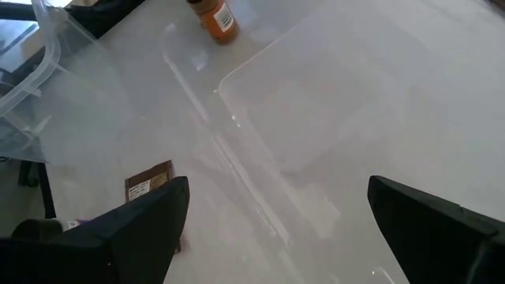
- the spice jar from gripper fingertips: 31.2 cm
